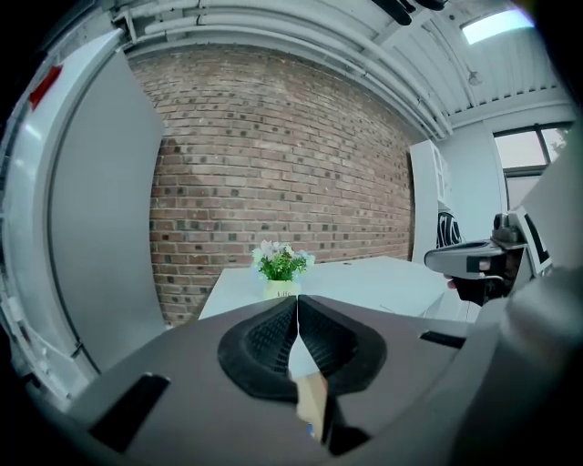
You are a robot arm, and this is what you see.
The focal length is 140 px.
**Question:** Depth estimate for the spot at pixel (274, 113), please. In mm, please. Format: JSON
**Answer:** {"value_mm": 684}

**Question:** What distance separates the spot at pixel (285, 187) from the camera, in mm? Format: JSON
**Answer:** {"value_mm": 750}

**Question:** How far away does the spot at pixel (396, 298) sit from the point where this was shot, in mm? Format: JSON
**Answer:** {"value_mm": 380}

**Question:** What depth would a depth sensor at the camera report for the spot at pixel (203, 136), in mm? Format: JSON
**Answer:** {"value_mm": 570}

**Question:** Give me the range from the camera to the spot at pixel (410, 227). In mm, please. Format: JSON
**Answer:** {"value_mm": 1248}

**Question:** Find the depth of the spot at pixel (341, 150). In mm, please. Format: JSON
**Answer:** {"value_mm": 861}

